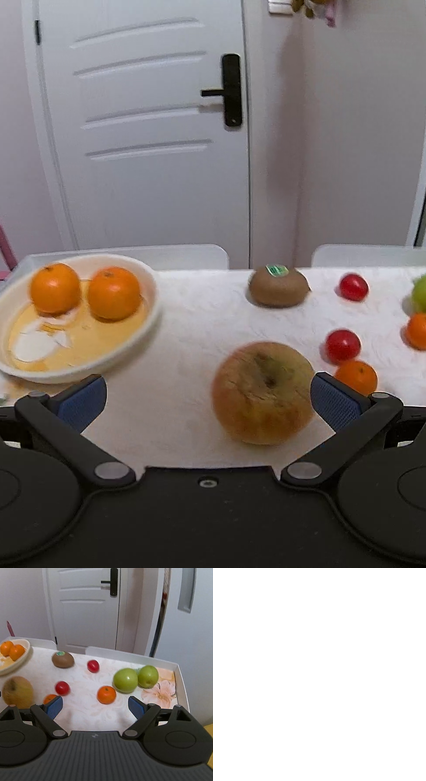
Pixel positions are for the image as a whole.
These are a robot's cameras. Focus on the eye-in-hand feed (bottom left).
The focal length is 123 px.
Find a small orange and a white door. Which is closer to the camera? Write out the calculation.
Small orange: pixel (106, 695), depth: about 23.0 cm
White door: pixel (86, 609), depth: about 108.7 cm
Depths: 23.0 < 108.7
Closer to the camera: small orange
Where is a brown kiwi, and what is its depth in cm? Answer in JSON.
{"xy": [63, 660], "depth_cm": 30.6}
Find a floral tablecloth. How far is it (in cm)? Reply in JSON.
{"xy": [79, 710], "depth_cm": 22.9}
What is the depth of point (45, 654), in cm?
37.3
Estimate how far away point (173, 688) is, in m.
0.258
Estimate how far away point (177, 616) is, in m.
0.258
